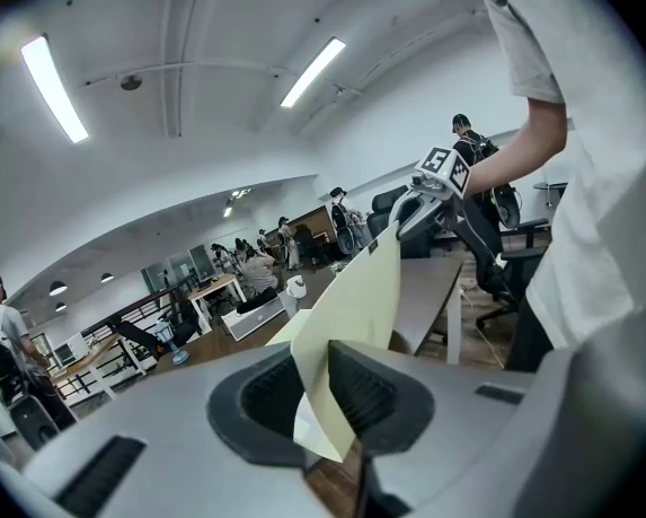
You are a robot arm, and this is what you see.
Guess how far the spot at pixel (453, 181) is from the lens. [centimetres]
Roughly 24.3 centimetres from the viewpoint.
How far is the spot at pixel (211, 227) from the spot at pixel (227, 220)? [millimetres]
567 millimetres or so.
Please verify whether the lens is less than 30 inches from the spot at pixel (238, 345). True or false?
true
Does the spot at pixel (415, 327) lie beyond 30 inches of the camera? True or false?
false
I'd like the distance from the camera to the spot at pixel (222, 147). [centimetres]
The depth is 239.6 centimetres.
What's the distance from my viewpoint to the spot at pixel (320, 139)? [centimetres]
It's 327.7 centimetres away.
